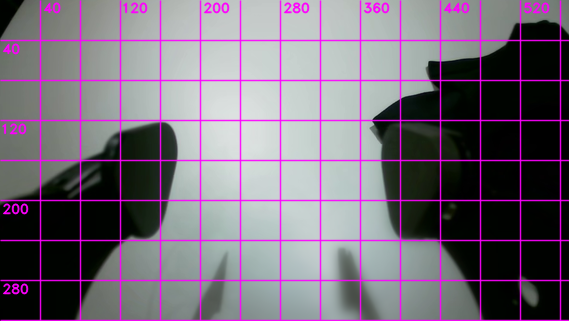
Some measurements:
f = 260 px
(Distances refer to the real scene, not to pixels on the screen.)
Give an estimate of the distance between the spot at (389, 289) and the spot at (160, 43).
About 17.3 inches.

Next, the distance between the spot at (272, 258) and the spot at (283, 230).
About 1.1 inches.

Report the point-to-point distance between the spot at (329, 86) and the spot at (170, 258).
About 10.1 inches.

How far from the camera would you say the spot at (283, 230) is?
About 9.8 inches.

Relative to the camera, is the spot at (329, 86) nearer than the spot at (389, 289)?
Nope.

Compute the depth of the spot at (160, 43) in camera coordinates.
About 15.9 inches.

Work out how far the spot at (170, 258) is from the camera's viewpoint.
About 9.9 inches.

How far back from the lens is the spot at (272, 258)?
About 9.4 inches.

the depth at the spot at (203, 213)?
About 10.5 inches.

